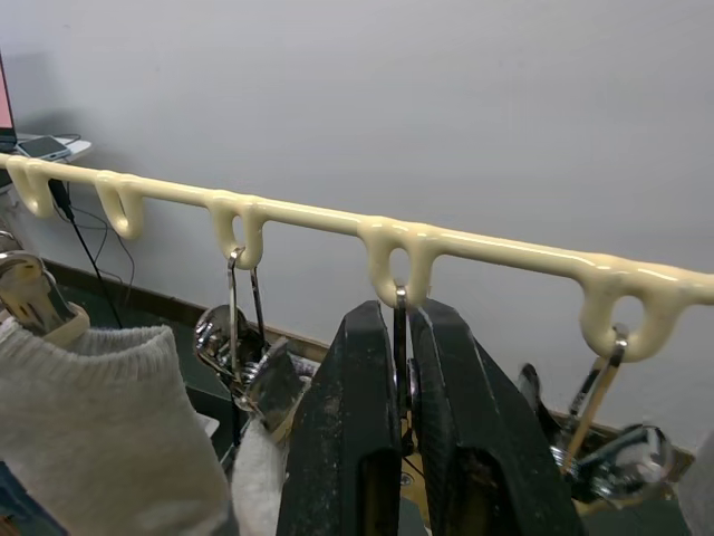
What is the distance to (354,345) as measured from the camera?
77 mm

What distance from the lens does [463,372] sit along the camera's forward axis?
71mm

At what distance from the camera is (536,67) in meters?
0.679

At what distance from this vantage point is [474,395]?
0.067 m

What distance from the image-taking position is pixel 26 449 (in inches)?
7.73

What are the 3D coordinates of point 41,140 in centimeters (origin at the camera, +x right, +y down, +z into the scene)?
(-70.7, -27.3, 96.2)

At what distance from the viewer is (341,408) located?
0.215 ft

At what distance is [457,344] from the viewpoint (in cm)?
7.7

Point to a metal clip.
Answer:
[398,370]

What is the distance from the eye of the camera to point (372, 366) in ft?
0.235

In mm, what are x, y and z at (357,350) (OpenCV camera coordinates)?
(0, 15, 75)

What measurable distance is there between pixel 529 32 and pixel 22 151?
100.7 cm
